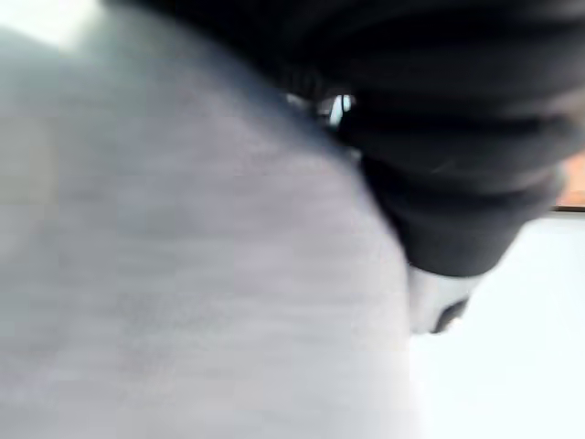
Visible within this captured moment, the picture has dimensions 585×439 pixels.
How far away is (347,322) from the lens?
73mm

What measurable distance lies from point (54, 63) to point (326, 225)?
0.070m

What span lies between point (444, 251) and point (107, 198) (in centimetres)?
9.4

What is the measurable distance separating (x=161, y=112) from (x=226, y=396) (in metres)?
0.066

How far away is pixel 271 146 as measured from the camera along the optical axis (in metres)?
0.068

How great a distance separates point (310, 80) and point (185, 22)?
31mm

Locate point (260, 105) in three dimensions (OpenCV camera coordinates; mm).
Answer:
(-9, -30, 67)

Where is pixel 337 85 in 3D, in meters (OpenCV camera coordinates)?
(0.009, -0.035, 0.067)

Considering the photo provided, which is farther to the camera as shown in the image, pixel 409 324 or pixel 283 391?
pixel 409 324

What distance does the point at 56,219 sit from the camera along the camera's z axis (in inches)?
2.11

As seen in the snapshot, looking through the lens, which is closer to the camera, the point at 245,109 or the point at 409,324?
the point at 245,109

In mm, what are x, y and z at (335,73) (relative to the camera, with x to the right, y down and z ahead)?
(8, -36, 64)

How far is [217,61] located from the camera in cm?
6.3

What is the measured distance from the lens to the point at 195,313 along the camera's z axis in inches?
2.40

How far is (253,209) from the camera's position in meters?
0.069

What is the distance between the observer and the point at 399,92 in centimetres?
6.2

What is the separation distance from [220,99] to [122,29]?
2.2cm

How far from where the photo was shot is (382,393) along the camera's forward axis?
2.96 inches

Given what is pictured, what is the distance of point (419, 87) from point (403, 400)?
0.269ft

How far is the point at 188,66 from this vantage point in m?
0.061

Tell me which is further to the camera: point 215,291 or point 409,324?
point 409,324
